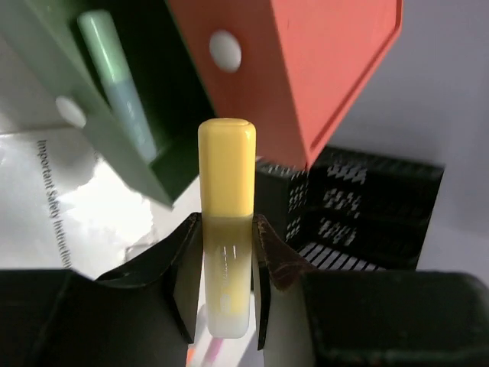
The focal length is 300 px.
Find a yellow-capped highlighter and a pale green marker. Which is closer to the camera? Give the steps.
Yellow-capped highlighter: at (226, 164), depth: about 12.2 cm
Pale green marker: at (114, 76), depth: about 21.5 cm
Comparison: 12.2 < 21.5
Closer: yellow-capped highlighter
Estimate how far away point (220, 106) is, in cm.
22.0
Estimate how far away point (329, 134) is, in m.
0.225
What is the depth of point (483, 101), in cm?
42.6
